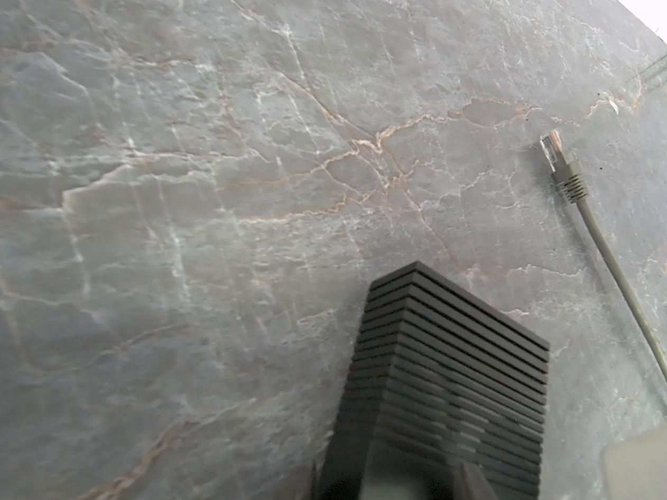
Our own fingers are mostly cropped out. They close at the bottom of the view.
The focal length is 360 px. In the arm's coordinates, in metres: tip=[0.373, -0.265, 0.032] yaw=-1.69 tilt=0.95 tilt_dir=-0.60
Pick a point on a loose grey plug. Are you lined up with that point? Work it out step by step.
Loose grey plug: at (558, 163)
Where the gripper would land if it went straight down: (375, 491)
Offset right in the picture ≈ 0.136 m
Offset up in the picture ≈ 0.154 m
Picture right, in the arm's axes = (cos(yaw), sin(yaw)) = (cos(-1.69), sin(-1.69)) = (-0.119, -0.993)
Picture up, in the arm's axes = (-sin(yaw), cos(yaw)) = (0.993, -0.119)
Move = offset right × picture right + offset up × picture up = 0.136 × (-0.119, -0.993) + 0.154 × (0.993, -0.119) = (0.137, -0.153) m
New position = tip + move = (0.373, -0.265) + (0.137, -0.153) = (0.510, -0.418) m
Length of the move = √(0.137² + (-0.153)²) = 0.205 m
Lined up (within 0.02 m)? 0.205 ≥ 0.02, so no
